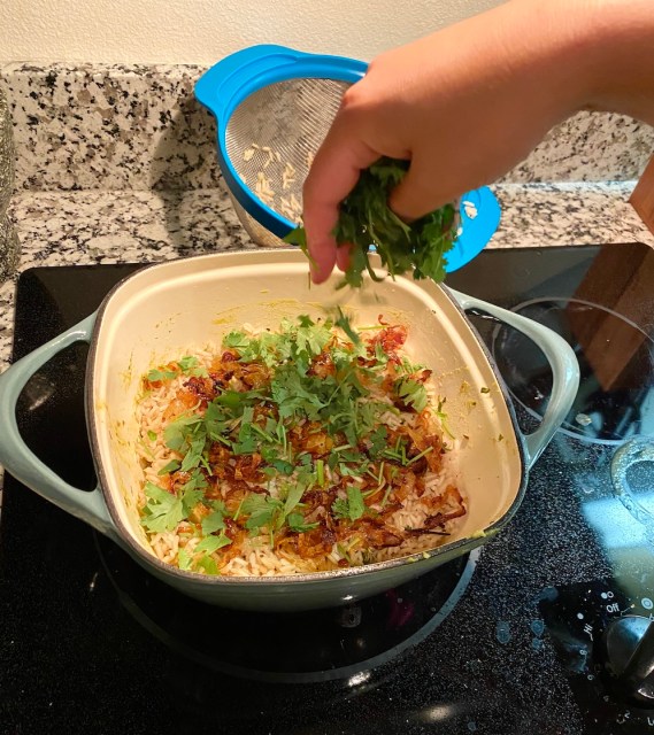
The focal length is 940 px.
The width of the cream ceramic pot interior at x=260, y=302 is 25cm.
Measured from the camera, the cream ceramic pot interior at x=260, y=302 is 62cm away.
Taking depth into account, the pot handle at x=556, y=364 and the perforated metal strainer at x=290, y=137 are 30cm apart.
